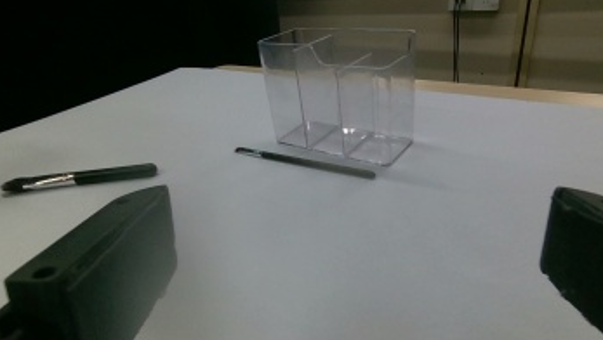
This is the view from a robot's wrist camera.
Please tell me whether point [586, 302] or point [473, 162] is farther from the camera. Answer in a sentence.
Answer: Point [473, 162] is further away.
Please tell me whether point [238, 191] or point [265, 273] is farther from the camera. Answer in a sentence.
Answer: Point [238, 191] is further away.
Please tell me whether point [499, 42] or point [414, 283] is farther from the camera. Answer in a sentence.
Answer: Point [499, 42] is further away.
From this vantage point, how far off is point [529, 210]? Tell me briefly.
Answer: Looks like 243 millimeters.
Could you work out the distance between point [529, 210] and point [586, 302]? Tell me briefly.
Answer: Around 202 millimeters.
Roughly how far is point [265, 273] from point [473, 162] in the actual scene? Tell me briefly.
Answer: Somewhere around 193 millimeters.
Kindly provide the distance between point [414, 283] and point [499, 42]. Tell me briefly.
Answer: Around 1402 millimeters.
